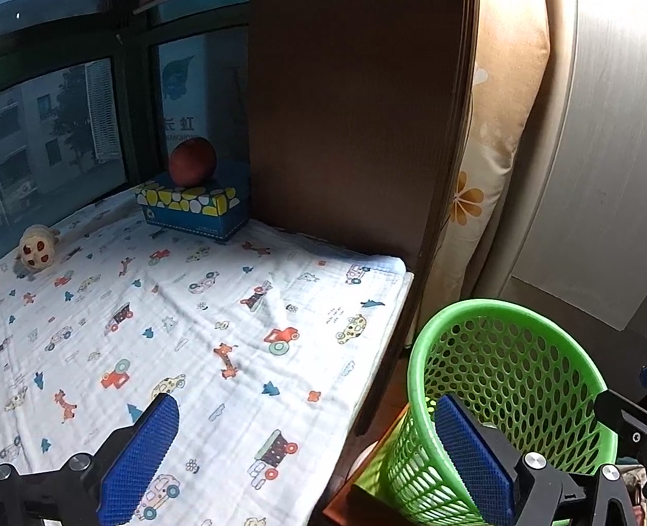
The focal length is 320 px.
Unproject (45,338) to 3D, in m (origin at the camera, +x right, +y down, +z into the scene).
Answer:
(-0.401, 0.093, 0.319)

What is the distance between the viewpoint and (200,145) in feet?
1.621

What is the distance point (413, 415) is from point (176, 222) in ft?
1.650

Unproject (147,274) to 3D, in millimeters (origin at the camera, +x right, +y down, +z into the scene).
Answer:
(-275, 11, 445)

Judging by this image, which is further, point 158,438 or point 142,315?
point 142,315

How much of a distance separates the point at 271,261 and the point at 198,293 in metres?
0.120

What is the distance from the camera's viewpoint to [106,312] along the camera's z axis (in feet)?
1.224

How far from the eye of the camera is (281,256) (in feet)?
1.592

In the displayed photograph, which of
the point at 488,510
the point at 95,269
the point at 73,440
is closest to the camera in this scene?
the point at 488,510

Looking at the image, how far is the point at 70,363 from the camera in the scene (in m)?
0.294

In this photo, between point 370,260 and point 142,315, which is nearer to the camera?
point 142,315

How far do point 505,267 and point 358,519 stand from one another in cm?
61.6

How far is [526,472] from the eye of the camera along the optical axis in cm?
5.7

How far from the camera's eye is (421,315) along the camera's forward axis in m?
0.943

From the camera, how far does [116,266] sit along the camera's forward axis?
1.518 ft

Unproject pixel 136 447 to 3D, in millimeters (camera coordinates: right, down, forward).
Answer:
(-54, 52, 69)

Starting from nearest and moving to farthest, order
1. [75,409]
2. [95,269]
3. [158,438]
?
[158,438], [75,409], [95,269]

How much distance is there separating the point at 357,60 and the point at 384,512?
2.106ft

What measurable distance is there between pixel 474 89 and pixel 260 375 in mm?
666

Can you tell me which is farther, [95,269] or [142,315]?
[95,269]

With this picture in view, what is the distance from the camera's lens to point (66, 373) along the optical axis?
0.280m

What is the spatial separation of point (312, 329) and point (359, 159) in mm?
241

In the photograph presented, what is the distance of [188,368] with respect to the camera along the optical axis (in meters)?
0.312
